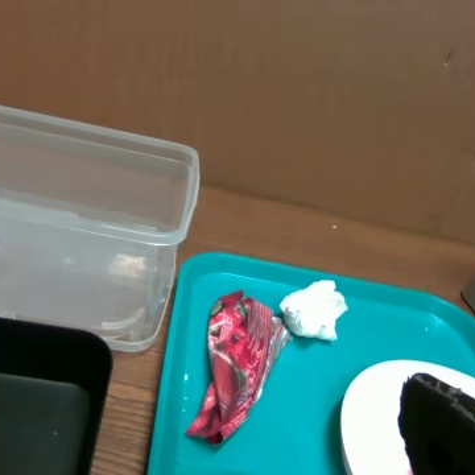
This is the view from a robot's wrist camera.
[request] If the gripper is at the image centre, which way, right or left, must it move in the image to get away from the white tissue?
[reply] Left.
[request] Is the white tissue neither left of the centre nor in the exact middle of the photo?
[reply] Yes.
